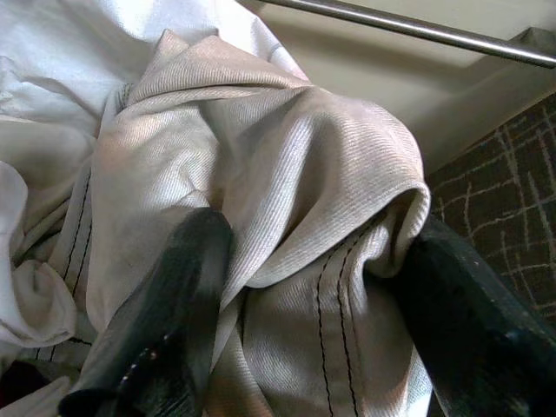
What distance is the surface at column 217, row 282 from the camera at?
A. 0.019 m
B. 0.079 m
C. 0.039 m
B

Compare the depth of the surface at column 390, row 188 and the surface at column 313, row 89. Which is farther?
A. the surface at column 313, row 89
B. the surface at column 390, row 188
A

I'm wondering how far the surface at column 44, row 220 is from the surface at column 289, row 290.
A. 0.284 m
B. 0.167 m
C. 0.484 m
B

